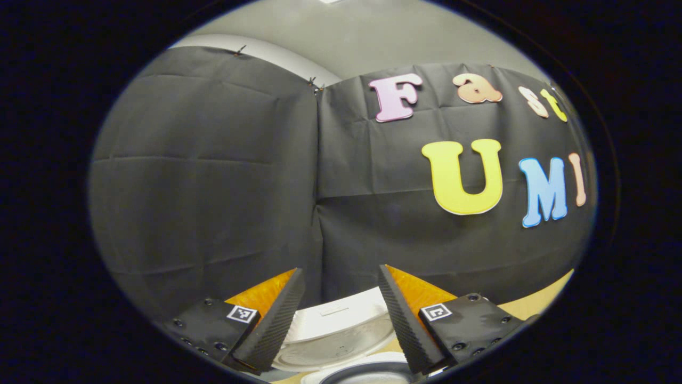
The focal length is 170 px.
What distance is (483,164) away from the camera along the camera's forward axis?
485mm

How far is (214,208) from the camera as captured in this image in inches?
18.67

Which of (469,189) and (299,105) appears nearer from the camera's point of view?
(469,189)

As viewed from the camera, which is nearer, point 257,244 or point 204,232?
point 204,232

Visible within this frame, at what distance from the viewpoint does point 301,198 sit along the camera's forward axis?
31.45 inches

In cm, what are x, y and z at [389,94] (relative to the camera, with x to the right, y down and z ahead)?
(26.3, -62.1, 75.1)

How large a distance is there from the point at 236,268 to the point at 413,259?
0.694 m

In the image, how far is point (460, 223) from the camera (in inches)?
20.82

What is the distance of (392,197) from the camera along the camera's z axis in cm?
68.0

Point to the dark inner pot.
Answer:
(367, 376)

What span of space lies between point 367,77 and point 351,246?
1138 mm

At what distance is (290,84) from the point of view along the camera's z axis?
0.828m

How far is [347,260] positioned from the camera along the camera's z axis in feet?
2.422

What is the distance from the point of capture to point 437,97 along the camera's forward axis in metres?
0.608

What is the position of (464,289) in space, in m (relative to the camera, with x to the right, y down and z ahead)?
(0.541, 0.467, 0.478)

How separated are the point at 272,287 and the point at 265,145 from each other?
0.718 m

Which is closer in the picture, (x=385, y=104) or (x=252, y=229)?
(x=252, y=229)

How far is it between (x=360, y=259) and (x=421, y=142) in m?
0.641
